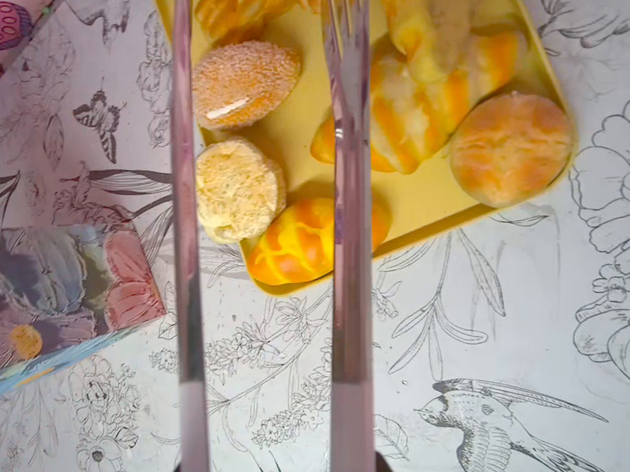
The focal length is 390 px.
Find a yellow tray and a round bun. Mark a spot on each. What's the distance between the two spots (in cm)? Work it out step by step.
Yellow tray: pixel (426, 200), depth ~ 30.0 cm
Round bun: pixel (510, 142), depth ~ 23.9 cm
Difference across the image ~ 3.9 cm
Depth difference = 30.0 - 23.9 = 6.1 cm
Total distance = sqrt(difference across the image**2 + depth difference**2) = sqrt(3.9**2 + 6.1**2) = 7.2 cm
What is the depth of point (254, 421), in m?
0.401
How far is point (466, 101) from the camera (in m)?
0.256
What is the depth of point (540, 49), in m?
0.249
